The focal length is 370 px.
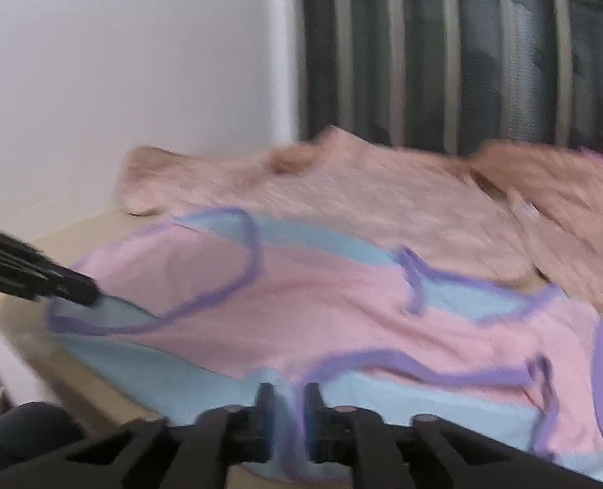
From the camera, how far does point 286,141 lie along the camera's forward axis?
1115 millimetres

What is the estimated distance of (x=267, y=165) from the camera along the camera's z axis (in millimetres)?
759

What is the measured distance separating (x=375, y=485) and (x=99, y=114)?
29.03 inches

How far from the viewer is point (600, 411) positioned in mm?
160

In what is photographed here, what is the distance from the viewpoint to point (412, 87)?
843mm

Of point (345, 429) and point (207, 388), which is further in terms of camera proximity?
point (207, 388)

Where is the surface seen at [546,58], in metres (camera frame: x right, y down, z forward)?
(0.582, -0.478, 0.675)

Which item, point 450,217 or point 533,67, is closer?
point 450,217

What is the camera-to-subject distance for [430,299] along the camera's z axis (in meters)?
0.283

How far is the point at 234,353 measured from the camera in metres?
0.227

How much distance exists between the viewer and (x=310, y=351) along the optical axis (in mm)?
229

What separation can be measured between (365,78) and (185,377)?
35.30 inches

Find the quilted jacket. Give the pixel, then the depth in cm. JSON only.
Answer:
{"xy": [391, 197], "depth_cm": 59.4}

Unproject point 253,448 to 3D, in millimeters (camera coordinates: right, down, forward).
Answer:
(-12, 51, 83)

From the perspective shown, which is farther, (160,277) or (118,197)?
(118,197)

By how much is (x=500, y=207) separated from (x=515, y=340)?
0.390 meters

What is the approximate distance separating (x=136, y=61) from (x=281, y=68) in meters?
0.497

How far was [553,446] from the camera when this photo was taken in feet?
0.463
